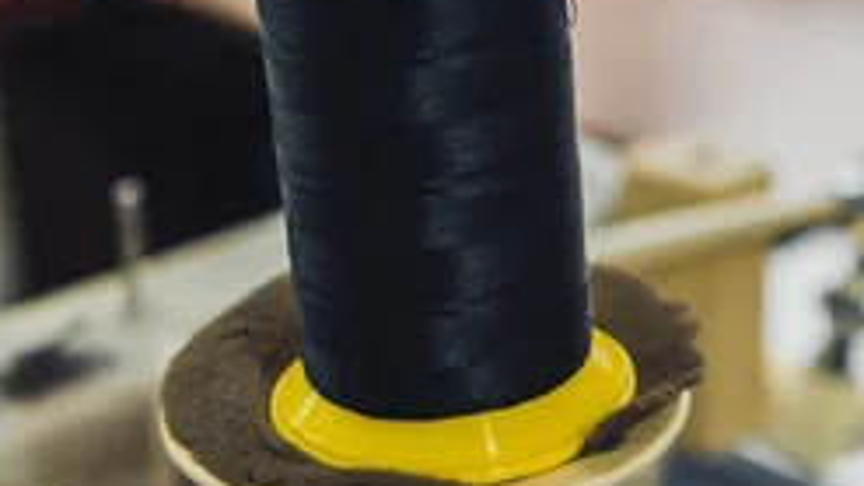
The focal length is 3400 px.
Measured from the camera, the black thread spool at (421, 99) is 80.5 centimeters away.
The range from the camera to the yellow plastic spool cap at (459, 435) is 83.4 centimeters.
Looking at the spot at pixel (792, 382) and the spot at pixel (428, 400), the one further back is the spot at pixel (792, 382).
Along the camera's viewing axis, the spot at pixel (411, 232) is 82.0 centimeters out.
In the real scene, the spot at pixel (96, 386) and the yellow plastic spool cap at (459, 435) are separated by 26.0 centimeters, point to point.
From the lens, the spot at pixel (96, 386) is about 106.7 centimeters away.
Between the spot at pixel (411, 232) and the black thread spool at (421, 99), the distance is 3.5 centimeters.
A straight line from the spot at pixel (792, 382) to the spot at pixel (428, 400) would be 32.8 centimeters long.
